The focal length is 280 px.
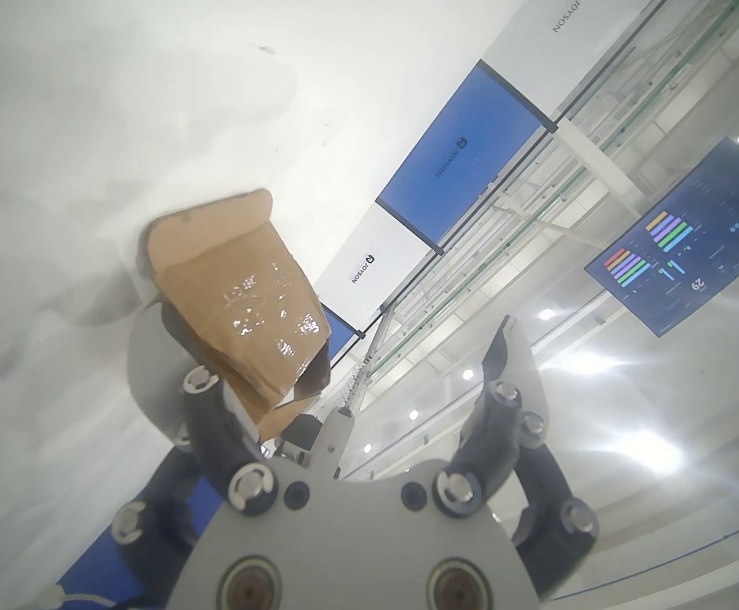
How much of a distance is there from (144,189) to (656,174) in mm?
4415

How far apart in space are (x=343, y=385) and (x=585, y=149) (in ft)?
20.266

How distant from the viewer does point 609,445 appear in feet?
11.202

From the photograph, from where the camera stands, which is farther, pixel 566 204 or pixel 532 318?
pixel 532 318

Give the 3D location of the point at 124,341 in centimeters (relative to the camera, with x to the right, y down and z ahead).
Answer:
(-12.2, 1.9, 13.9)

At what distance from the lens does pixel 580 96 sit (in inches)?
88.93

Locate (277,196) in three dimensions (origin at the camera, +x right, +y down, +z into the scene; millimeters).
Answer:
(-52, -70, 176)

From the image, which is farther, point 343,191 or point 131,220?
point 343,191

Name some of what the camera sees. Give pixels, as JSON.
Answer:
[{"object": "carton", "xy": [242, 294]}]

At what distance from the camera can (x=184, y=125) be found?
0.084 m

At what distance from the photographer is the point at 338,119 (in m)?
0.170

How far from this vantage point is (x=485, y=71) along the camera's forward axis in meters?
2.301

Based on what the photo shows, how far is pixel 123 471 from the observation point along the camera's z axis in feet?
0.987

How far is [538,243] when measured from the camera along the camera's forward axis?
4394mm

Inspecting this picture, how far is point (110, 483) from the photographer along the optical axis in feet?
0.933

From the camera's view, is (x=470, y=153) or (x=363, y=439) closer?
(x=470, y=153)

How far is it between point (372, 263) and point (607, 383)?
3.522 metres

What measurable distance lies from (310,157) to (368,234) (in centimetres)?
303.0
